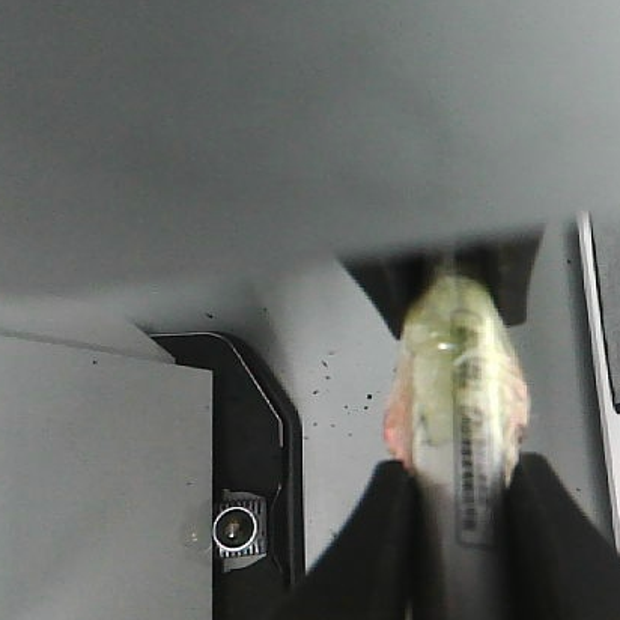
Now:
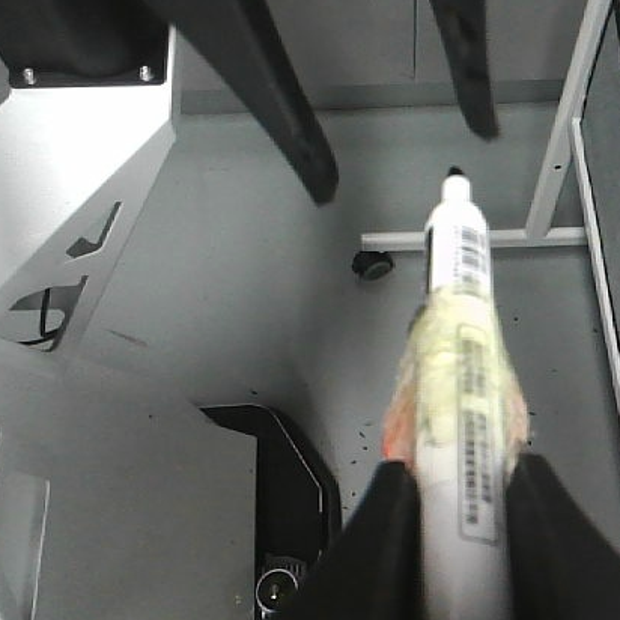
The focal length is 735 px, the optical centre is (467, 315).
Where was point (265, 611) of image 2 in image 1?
[223, 549]
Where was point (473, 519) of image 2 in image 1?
moved
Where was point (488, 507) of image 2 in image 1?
moved
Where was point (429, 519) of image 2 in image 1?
moved
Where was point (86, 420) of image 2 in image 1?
[21, 375]
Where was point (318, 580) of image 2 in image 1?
on the gripper
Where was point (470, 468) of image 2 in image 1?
moved
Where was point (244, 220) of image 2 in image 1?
hidden
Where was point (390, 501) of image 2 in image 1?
on the gripper
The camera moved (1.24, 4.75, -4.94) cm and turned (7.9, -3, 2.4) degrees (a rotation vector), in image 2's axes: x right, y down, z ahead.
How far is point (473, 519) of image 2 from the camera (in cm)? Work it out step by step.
In image 1: it moved, so can't triangulate
Depth by eye ≈ 10.1 cm
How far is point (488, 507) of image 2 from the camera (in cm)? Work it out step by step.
In image 1: it moved, so can't triangulate
Depth by eye ≈ 10.4 cm
